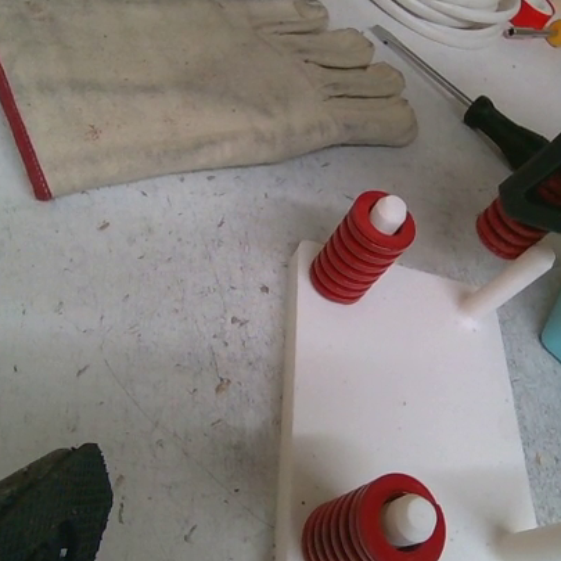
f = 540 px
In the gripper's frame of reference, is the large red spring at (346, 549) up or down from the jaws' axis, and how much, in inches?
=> down: 3 in
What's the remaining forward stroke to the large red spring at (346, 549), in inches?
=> 2 in
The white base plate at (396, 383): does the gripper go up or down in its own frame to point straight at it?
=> down
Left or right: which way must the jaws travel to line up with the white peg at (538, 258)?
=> right
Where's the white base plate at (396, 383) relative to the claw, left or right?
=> right
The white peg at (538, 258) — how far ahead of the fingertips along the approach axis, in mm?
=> 159 mm
